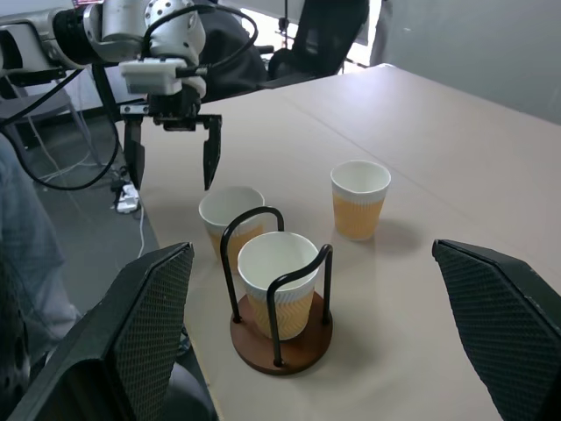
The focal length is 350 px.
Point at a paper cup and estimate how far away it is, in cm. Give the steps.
Location: (359, 181)
Edges: (343, 235), (365, 161)
Span in pixels = √((365 − 343)² + (235 − 161)²) = 77 px
Physical span ≈ 9.8 cm
Distance from the camera = focal length × physical span ÷ span in pixels = 350 × 9.8 ÷ 77 = 44.5 cm
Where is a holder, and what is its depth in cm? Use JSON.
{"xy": [302, 350], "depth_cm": 32.6}
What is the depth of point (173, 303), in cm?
8.6
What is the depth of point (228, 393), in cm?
30.5
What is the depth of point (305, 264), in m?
0.302
